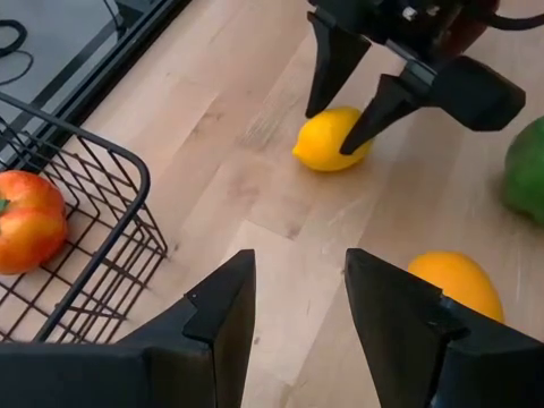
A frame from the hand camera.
[request] Operator check: the lemon seen at [324, 130] left or right of TCP?
[reply] right
[request] Measure the sideways offset of the orange-red tomato seen at [9, 253] from the jaws. (Unit: millimeters)
[reply] left 198 millimeters
[request] Still short of the lemon seen at [324, 130] after the jaws advance 400 millimeters straight ahead? (Y/N)
[reply] N
[request] How far forward of the tool tip is the orange-red tomato seen at [9, 253], along the tool axis? (Unit: millimeters)
[reply] 142 millimeters
